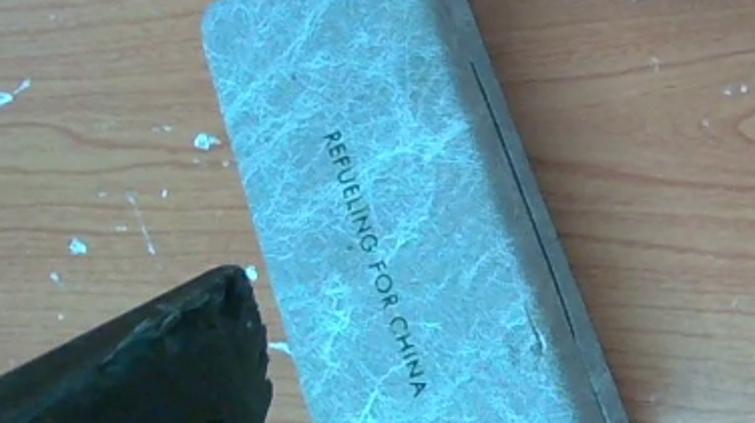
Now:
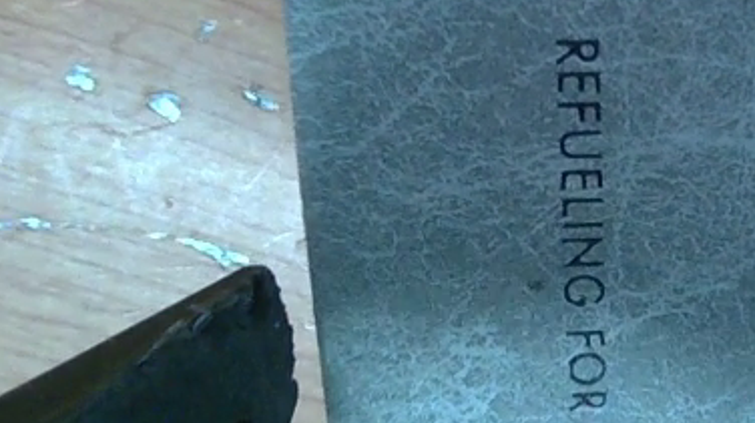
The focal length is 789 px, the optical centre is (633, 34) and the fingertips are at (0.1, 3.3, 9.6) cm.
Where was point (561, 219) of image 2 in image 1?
[349, 212]
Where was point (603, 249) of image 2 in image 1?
[370, 219]
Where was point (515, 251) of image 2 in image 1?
[336, 234]
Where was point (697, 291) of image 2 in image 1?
[413, 225]
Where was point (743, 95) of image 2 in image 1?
[396, 128]
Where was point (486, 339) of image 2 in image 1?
[338, 282]
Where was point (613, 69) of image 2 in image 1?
[347, 139]
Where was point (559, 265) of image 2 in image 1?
[355, 234]
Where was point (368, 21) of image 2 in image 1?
[261, 157]
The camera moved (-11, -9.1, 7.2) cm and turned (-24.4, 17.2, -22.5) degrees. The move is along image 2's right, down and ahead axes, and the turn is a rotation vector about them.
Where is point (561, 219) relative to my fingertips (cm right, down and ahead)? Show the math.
Same point in image 1: (349, 212)
Lens distortion: small
With the camera's turn undone = (349, 212) rotated by (24.4, -17.2, 22.5) degrees = (41, -327)
Parallax in y = -327 − 219 = -546 px
Pixels from centre = -327 − 34 = -361 px
Depth = (focal length × move down − pixels from centre × move ahead) ÷ parallax = (789 × (-9.1) − (-361) × 7.2) ÷ (-546) = (-7179.9 − (-2599.2)) ÷ (-546) = -4580.7 ÷ (-546) = 8.4 cm
Right of the camera = (x − centre x) × depth ÷ focal length = (561 − 633) × 8.4 ÷ 789 = -0.8 cm
Down from the camera = (y − centre y) × depth ÷ focal length = (219 − 34) × 8.4 ÷ 789 = 2.0 cm
From the fingertips = (right, down, depth) − fingertips = (-0.8, 2.0, 8.4) − (0.1, 3.3, 9.6) = (-0.9, -1.3, -1.2) cm
Between the fingers? maybe
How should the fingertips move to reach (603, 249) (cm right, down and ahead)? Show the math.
Same point in image 1: (370, 219)
Lens distortion: small
With the camera's turn undone = (370, 219) rotated by (24.4, -17.2, 22.5) degrees = (68, -307)
Parallax in y = -307 − 249 = -556 px
Pixels from centre = -307 − 34 = -341 px
Depth = (focal length × move down − pixels from centre × move ahead) ÷ parallax = (789 × (-9.1) − (-341) × 7.2) ÷ (-556) = (-7179.9 − (-2455.2)) ÷ (-556) = -4724.7 ÷ (-556) = 8.5 cm
Right of the camera = (x − centre x) × depth ÷ focal length = (603 − 633) × 8.5 ÷ 789 = -0.3 cm
Down from the camera = (y − centre y) × depth ÷ focal length = (249 − 34) × 8.5 ÷ 789 = 2.3 cm
From the fingertips = (right, down, depth) − fingertips = (-0.3, 2.3, 8.5) − (0.1, 3.3, 9.6) = (-0.4, -1.0, -1.1) cm
Between the fingers? maybe
